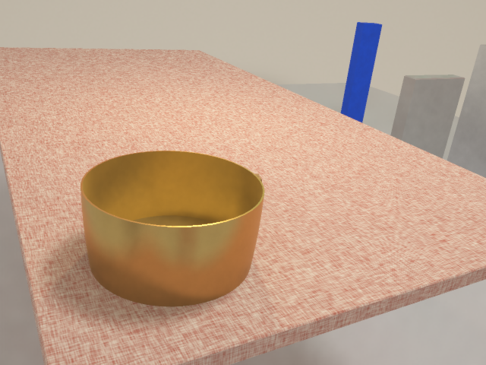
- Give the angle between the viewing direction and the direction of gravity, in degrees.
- 66°
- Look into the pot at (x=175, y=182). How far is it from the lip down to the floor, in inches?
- 5 inches
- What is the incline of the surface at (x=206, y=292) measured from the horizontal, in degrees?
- 84°
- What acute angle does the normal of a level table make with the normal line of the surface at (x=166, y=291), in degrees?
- 85°
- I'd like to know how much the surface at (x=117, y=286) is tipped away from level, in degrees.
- 84°
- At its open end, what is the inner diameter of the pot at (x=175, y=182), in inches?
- 10 inches
